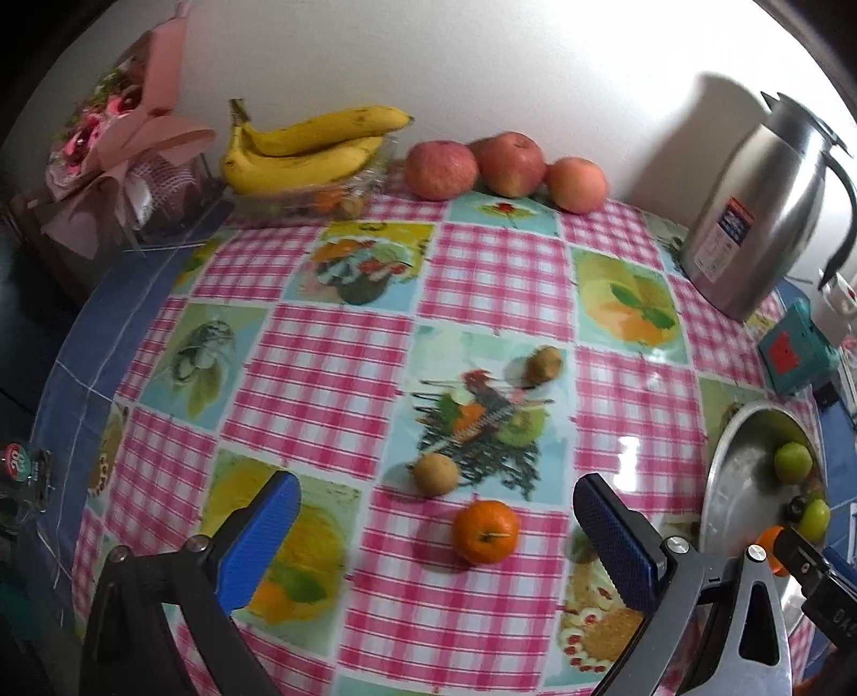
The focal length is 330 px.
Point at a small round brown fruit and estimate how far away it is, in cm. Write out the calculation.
Location: (435, 472)
Edge pixels: (413, 479), (458, 468)
Apparent size = sqrt((458 - 413)^2 + (479 - 468)^2) = 46 px
Real size ≈ 2.7 cm
Depth = focal length * real size / apparent size = 330 * 2.7 / 46 = 19.4 cm
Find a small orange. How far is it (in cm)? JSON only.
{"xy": [486, 525], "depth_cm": 15.9}
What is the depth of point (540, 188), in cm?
35.3
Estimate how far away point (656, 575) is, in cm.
5.7
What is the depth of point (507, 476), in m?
0.200
